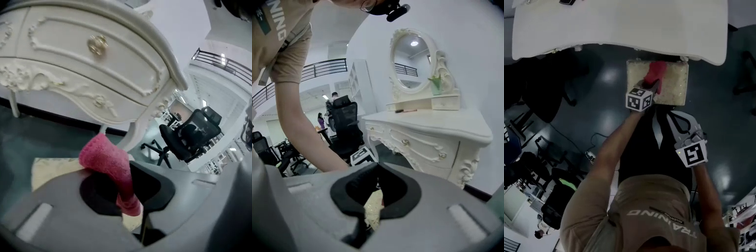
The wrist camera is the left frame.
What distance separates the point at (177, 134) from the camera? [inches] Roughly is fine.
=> I'd say 43 inches.
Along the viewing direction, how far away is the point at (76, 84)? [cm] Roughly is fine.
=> I'd say 13 centimetres.
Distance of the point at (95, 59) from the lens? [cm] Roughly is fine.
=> Close to 10 centimetres.
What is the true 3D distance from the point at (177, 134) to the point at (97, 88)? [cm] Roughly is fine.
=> They're about 133 centimetres apart.
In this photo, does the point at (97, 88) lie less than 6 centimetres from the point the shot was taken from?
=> No
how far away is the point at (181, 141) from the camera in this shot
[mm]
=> 971 millimetres or so.
